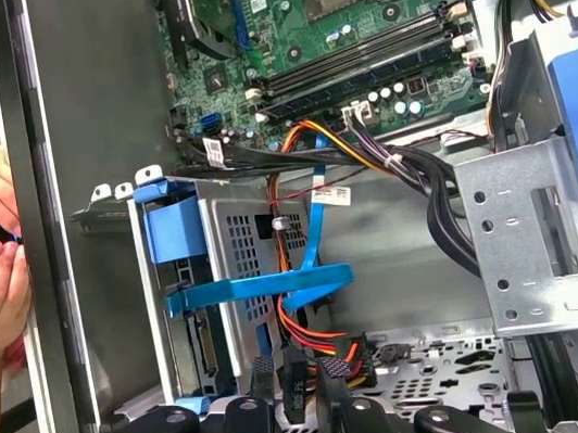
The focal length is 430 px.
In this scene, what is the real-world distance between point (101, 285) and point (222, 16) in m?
0.215

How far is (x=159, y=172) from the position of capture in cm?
21.0

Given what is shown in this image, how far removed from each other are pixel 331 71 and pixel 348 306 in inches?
7.05

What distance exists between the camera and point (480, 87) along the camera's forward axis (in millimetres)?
282

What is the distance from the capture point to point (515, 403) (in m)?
0.141

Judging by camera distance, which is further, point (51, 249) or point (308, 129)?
point (308, 129)

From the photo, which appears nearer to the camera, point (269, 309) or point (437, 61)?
point (269, 309)

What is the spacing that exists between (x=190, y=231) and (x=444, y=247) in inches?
4.68

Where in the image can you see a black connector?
(298, 382)

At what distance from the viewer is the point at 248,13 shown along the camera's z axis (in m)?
0.350

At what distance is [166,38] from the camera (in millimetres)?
383

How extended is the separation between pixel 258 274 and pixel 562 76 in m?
0.173

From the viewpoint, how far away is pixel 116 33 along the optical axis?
0.329m

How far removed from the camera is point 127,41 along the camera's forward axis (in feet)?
1.118

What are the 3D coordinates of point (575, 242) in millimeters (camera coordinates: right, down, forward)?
(91, 8, 140)

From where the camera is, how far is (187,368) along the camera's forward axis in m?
0.213

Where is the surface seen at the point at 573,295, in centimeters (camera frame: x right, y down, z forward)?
(9.0, 2.5, 14.0)

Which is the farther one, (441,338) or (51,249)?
(441,338)
